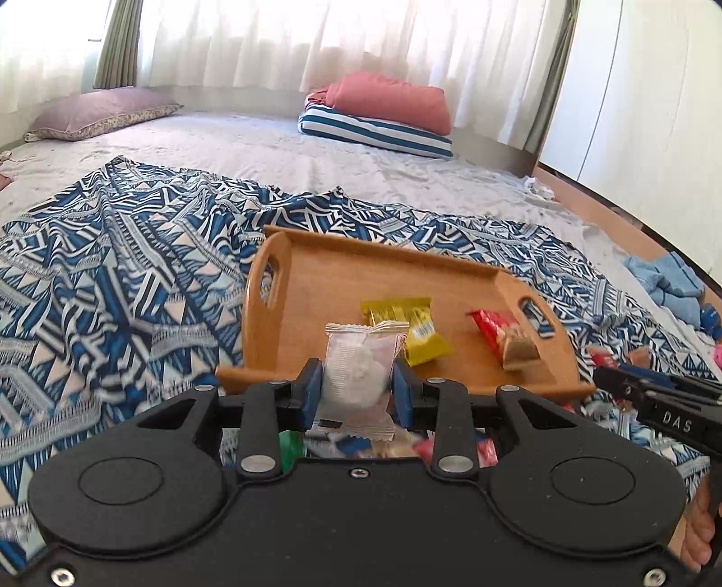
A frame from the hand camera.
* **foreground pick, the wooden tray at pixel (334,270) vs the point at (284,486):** The point at (284,486).
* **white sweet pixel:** (358,370)
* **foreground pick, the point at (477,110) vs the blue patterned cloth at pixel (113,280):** The blue patterned cloth at pixel (113,280).
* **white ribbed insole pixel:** Can't see any white ribbed insole.
